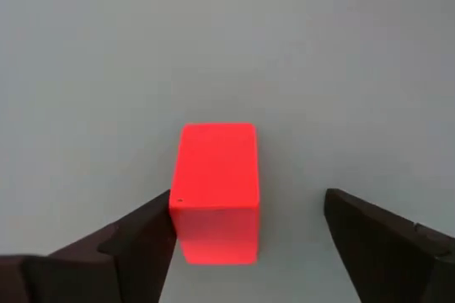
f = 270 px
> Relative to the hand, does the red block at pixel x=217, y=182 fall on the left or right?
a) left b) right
a) left
